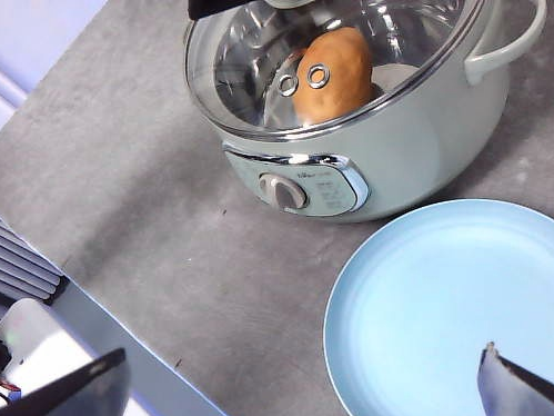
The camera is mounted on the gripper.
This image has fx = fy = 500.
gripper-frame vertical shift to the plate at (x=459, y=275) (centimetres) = 7.5 down
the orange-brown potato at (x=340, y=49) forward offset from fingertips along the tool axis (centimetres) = 31.6
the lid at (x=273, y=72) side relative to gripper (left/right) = left
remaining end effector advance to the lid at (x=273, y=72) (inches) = 15.5
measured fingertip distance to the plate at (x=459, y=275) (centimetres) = 28.1
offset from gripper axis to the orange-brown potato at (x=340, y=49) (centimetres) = 2.7 to the right; 8.8 up
